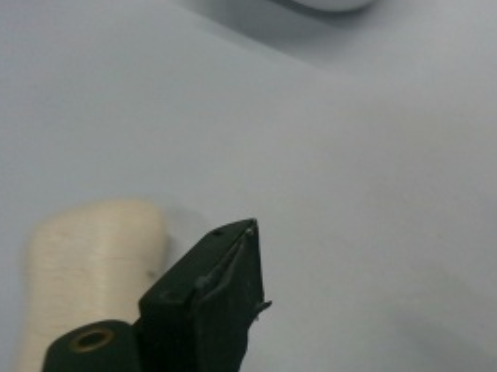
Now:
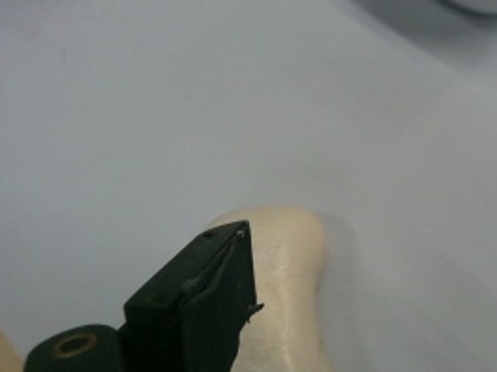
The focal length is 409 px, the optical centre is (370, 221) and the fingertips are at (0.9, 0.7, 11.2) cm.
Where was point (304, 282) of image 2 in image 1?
[127, 265]
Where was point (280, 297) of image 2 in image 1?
[94, 280]
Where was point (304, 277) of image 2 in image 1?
[128, 259]
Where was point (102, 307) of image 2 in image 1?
out of view
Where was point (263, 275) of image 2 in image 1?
[76, 259]
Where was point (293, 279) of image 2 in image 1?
[111, 261]
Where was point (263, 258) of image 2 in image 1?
[77, 243]
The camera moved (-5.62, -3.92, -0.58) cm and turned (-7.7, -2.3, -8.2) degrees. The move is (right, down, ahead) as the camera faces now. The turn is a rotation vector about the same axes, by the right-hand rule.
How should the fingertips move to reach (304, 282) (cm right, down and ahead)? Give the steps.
Same point in image 1: (127, 265)
Lens distortion: small
With the camera's turn undone = (127, 265) rotated by (7.7, 2.3, 8.2) degrees = (149, 177)
Disparity in x = 149 - 304 = -155 px
Pixels from centre = 149 - 370 = -221 px
Depth = (focal length × move right - pixels from centre × move ahead) / disparity = (409 × (-5.62) - (-221) × (-0.58)) / (-155) = (-2298.58 - 128.18) / (-155) = -2426.76 / (-155) = 15.7 cm
Right of the camera = (x - centre x) × depth / focal length = (304 - 370) × 15.7 / 409 = -2.5 cm
Down from the camera = (y - centre y) × depth / focal length = (282 - 221) × 15.7 / 409 = 2.3 cm
Offset = (right, down, depth) - fingertips = (-2.5, 2.3, 15.7) - (0.9, 0.7, 11.2) = (-3.4, 1.6, 4.5) cm
Is that point where the fingertips would close? no
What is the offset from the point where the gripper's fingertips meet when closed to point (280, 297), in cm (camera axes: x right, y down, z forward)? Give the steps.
Same point in image 1: (94, 280)
Lens distortion: small
With the camera's turn undone = (94, 280) rotated by (7.7, 2.3, 8.2) degrees = (117, 187)
Disparity in x = 117 - 280 = -163 px
Pixels from centre = 117 - 370 = -253 px
Depth = (focal length × move right - pixels from centre × move ahead) / disparity = (409 × (-5.62) - (-253) × (-0.58)) / (-163) = (-2298.58 - 146.74) / (-163) = -2445.32 / (-163) = 15.0 cm
Right of the camera = (x - centre x) × depth / focal length = (280 - 370) × 15.0 / 409 = -3.3 cm
Down from the camera = (y - centre y) × depth / focal length = (297 - 221) × 15.0 / 409 = 2.8 cm
Offset = (right, down, depth) - fingertips = (-3.3, 2.8, 15.0) - (0.9, 0.7, 11.2) = (-4.2, 2.1, 3.8) cm
Is that point where the fingertips would close? no
